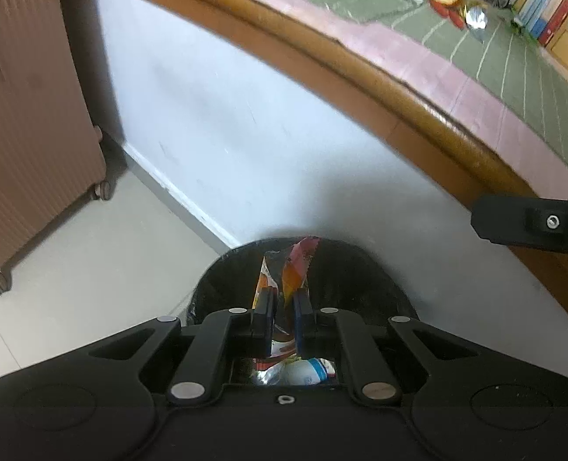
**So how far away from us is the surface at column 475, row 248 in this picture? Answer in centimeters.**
31.9 centimeters

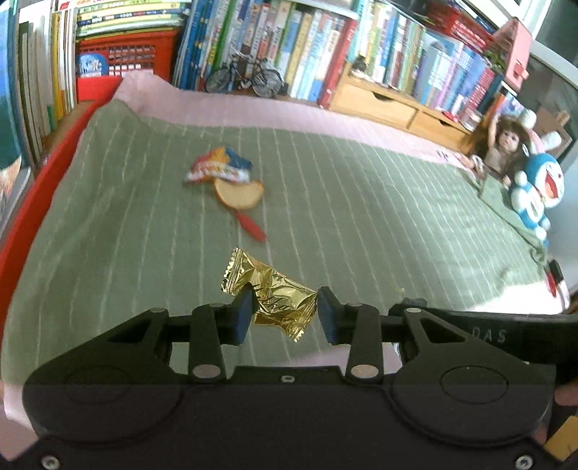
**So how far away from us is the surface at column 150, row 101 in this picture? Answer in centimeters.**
42.5 centimeters

